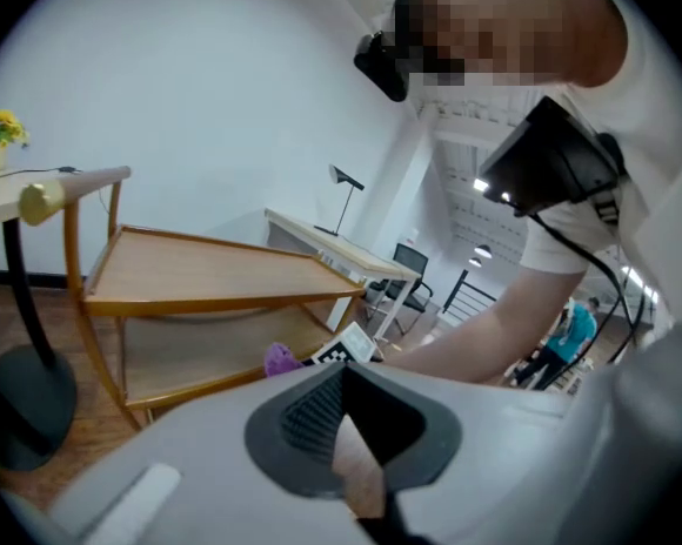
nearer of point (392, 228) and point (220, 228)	Point (220, 228).
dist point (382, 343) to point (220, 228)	155 cm.
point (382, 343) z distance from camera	149 cm.
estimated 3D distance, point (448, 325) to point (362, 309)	207 cm.
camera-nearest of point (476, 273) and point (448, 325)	Point (448, 325).
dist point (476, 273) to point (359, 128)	505 cm.
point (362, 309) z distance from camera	206 cm.
